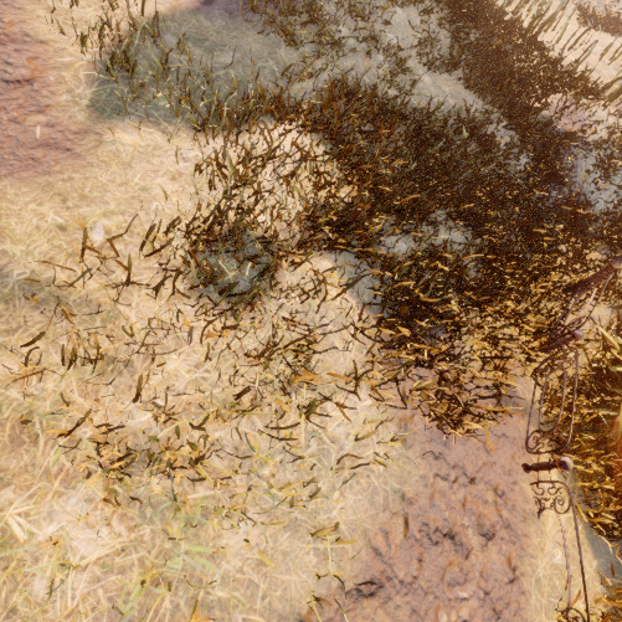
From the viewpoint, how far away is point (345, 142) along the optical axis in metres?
5.48

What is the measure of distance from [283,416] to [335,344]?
1.07 m

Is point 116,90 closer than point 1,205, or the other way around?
point 1,205

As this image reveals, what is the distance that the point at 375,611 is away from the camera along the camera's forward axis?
371cm

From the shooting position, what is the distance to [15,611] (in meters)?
2.91

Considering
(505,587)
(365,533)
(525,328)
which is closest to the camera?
(365,533)

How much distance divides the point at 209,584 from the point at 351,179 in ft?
16.0

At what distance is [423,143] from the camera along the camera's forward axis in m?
7.17

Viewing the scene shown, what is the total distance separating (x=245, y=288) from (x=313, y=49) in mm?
4921

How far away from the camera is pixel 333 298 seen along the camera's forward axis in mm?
4697

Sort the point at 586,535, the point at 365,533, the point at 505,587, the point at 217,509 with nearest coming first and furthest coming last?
the point at 217,509, the point at 365,533, the point at 505,587, the point at 586,535

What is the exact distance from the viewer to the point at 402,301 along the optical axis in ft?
16.4

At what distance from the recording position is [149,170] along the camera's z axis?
4666mm

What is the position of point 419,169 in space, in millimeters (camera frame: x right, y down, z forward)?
(1833, -2397, 6513)

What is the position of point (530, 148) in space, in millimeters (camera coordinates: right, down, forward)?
(4800, -3554, 8277)

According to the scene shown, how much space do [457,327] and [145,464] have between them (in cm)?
424

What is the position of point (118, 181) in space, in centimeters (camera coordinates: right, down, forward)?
(-215, -146, 450)

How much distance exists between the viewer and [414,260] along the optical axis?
18.3 ft

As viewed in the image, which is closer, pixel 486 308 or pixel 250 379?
pixel 250 379

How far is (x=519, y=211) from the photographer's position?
8.29 metres

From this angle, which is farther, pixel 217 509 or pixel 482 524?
pixel 482 524

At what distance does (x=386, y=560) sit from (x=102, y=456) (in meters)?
2.78

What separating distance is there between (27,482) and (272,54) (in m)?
6.41
